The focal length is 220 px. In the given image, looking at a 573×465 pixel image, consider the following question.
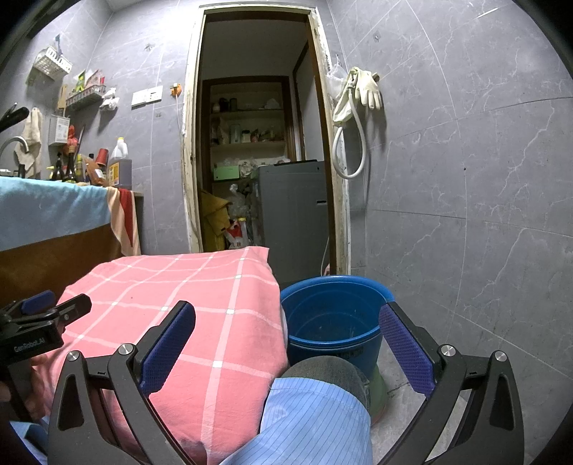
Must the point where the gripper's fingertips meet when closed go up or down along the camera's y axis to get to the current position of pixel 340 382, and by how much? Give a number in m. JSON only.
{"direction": "down", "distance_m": 0.101}

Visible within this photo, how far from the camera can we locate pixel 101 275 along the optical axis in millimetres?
374

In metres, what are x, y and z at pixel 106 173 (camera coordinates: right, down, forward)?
(-0.854, -0.314, 0.770)

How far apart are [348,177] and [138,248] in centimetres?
94.0

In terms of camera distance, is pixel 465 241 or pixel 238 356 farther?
pixel 465 241

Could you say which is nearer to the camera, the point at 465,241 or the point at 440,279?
the point at 465,241

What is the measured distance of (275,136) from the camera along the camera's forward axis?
2.139 m

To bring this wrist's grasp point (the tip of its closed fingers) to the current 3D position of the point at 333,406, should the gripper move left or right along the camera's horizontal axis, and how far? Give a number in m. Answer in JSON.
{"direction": "right", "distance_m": 0.040}

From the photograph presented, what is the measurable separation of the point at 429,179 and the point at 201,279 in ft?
2.375

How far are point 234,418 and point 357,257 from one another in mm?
1041

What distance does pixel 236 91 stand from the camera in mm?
2001

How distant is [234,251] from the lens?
61.2 centimetres

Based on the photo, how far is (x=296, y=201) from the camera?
1.371 metres

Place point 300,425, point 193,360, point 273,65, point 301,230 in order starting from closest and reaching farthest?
point 300,425 → point 193,360 → point 301,230 → point 273,65

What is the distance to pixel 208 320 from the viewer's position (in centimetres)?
26.6

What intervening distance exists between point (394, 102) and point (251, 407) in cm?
97.4

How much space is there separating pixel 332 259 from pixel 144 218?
97.0 cm

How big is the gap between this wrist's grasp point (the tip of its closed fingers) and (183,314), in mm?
61

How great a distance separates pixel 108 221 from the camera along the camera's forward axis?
1.788ft

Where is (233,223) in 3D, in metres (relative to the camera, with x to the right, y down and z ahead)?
(-0.448, -0.132, 1.926)

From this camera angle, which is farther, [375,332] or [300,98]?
[300,98]

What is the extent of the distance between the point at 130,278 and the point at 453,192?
0.888 m

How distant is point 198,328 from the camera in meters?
0.248

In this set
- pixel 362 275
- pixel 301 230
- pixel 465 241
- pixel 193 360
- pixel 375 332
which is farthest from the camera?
pixel 301 230

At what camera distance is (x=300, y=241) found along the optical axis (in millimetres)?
1413

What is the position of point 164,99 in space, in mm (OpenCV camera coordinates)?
(-575, -668, 787)

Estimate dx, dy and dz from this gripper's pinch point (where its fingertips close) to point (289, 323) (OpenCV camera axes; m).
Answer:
(0.014, 0.176, 0.393)
